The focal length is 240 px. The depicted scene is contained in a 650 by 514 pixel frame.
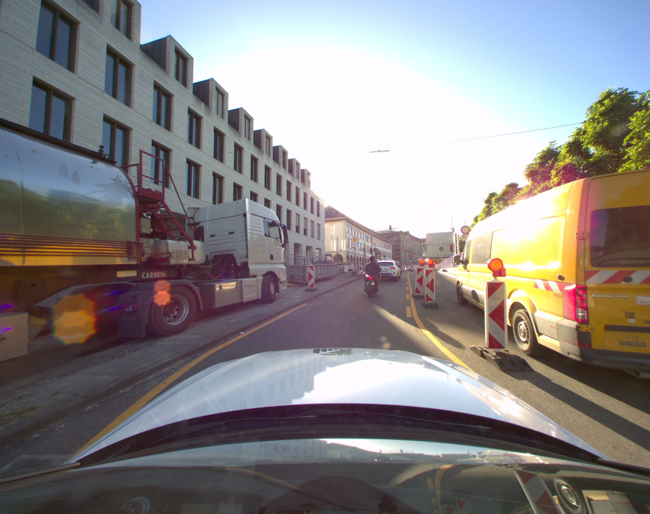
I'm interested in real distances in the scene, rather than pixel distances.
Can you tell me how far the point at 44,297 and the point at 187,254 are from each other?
2.28 m

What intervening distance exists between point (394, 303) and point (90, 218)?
25.5 ft

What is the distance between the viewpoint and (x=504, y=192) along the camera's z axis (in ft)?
93.6

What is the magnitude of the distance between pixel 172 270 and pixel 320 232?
3537 centimetres

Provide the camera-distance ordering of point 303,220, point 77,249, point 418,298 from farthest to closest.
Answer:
point 303,220 → point 418,298 → point 77,249

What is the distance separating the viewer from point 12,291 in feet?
10.6

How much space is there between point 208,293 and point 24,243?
331 centimetres

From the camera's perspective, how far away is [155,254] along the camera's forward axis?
16.8ft

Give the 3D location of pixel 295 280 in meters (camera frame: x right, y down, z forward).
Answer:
(-2.07, 1.51, 14.86)

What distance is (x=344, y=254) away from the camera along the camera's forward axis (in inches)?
2095

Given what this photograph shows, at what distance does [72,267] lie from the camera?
4.04 meters

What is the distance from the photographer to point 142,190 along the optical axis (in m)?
4.60

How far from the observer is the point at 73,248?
3.55 metres

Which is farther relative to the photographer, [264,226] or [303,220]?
[303,220]

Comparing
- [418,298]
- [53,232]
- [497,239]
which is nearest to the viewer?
[53,232]

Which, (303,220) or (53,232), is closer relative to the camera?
(53,232)

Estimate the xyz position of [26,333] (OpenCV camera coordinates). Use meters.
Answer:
(-3.65, 0.93, 2.93)

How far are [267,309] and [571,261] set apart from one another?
6501 millimetres

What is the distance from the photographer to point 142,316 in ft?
14.4

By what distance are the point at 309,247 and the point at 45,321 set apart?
121 feet

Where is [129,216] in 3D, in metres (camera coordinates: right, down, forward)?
(-3.57, -0.68, 4.34)

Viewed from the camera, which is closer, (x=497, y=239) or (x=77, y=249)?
(x=77, y=249)

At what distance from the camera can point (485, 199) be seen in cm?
3529
